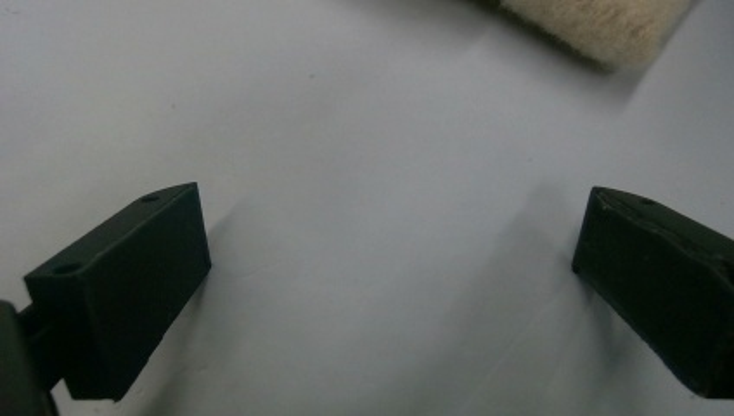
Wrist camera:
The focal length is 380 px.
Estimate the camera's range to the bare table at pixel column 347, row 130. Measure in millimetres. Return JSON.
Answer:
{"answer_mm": 114}
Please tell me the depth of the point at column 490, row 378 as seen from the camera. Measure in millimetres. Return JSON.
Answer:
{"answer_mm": 87}
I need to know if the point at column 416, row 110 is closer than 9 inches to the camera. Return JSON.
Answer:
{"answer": true}
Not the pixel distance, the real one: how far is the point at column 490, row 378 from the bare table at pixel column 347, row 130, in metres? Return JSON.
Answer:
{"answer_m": 0.077}
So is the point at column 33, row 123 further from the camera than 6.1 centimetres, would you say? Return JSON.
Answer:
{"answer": true}
